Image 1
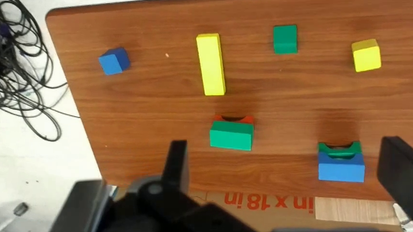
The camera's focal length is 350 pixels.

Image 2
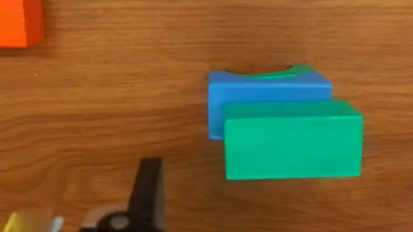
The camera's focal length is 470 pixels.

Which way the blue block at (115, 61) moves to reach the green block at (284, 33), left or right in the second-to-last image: right.
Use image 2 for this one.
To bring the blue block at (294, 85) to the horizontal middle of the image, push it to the left.
